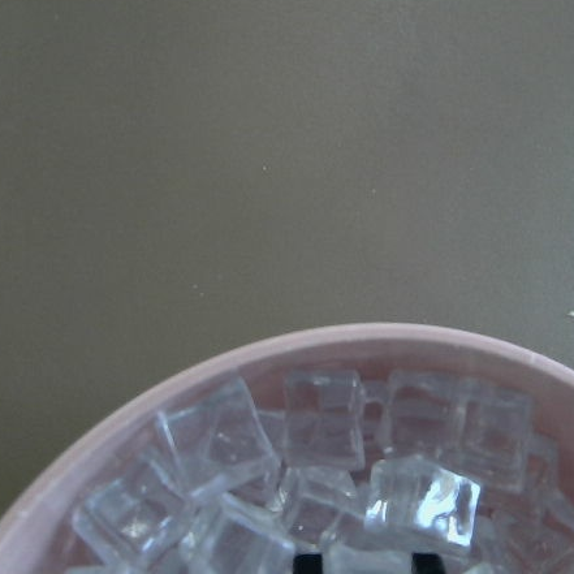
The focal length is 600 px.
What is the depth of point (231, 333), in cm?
22.9
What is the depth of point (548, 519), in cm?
18.0
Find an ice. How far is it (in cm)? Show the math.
Position in the image: (219, 447)
Edges: (174, 461), (259, 423)
Size in pixels = sqrt((259 - 174)^2 + (461 - 423)^2) = 93 px
Real size ≈ 2.4 cm
Distance = focal length * real size / size in pixels = 600 * 2.4 / 93 = 15.5 cm
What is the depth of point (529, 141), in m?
0.26
